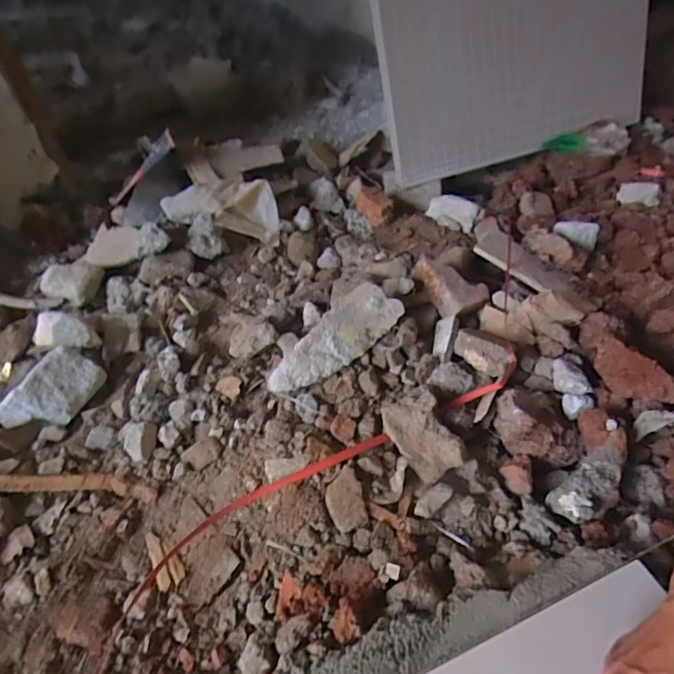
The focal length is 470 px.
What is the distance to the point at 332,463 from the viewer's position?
1.658ft

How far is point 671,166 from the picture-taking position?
2.909ft

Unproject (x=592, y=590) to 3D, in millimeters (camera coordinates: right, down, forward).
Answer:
(213, 211, 387)

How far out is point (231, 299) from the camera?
742 millimetres

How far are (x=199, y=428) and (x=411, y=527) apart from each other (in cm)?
27.9

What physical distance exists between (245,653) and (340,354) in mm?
331

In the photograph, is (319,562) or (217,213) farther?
(217,213)

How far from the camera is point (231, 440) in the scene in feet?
1.795

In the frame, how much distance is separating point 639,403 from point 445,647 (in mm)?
370

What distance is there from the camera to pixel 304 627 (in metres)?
0.408

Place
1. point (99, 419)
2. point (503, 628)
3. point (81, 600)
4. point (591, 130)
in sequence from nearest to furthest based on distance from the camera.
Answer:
1. point (503, 628)
2. point (81, 600)
3. point (99, 419)
4. point (591, 130)

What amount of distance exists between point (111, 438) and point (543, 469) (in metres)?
0.530

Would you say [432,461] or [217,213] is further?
[217,213]

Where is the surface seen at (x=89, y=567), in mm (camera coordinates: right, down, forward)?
(-250, 233, 471)

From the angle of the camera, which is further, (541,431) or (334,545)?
(541,431)

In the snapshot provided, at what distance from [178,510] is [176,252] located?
16.27 inches

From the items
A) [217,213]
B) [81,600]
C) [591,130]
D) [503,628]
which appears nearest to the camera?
[503,628]

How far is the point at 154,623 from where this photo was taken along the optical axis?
43.7cm

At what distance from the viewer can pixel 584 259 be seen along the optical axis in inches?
26.73

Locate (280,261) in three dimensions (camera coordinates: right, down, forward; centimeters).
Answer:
(-9.8, -13.0, 80.0)

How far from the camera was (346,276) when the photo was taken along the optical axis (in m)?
0.696

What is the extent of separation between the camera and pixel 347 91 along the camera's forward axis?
135.9cm

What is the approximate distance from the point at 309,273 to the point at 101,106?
43.88 inches
